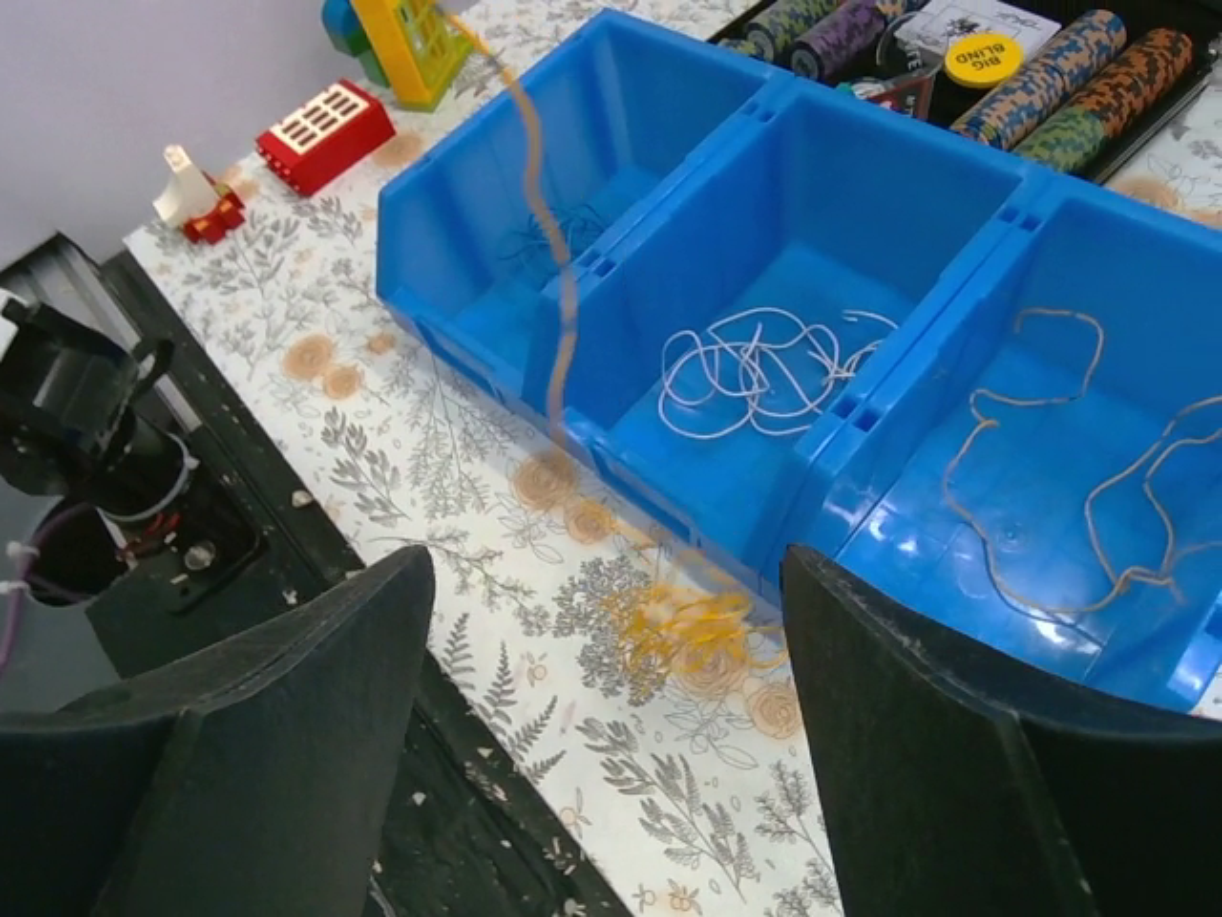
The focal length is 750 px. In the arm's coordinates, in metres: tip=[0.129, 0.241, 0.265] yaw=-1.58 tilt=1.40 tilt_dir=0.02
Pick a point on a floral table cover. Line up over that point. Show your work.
Floral table cover: at (680, 782)
Spot straight below the gripper: (705, 762)
Gap right in the picture ≈ -0.013 m
Gap up in the picture ≈ -0.009 m
Picture right, in the arm's axes = (cos(yaw), sin(yaw)) = (cos(-1.58), sin(-1.58)) = (-0.009, -1.000)
Picture up, in the arm's axes = (-sin(yaw), cos(yaw)) = (1.000, -0.009)
Move = gap right × picture right + gap up × picture up = -0.013 × (-0.009, -1.000) + (-0.009) × (1.000, -0.009) = (-0.009, 0.013) m
New position = tip + move = (0.129, 0.241) + (-0.009, 0.013) = (0.120, 0.254) m
Length of the move = √((-0.009)² + 0.013²) = 0.016 m
Lined up before the move (within 0.02 m)? 0.016 < 0.02, so yes
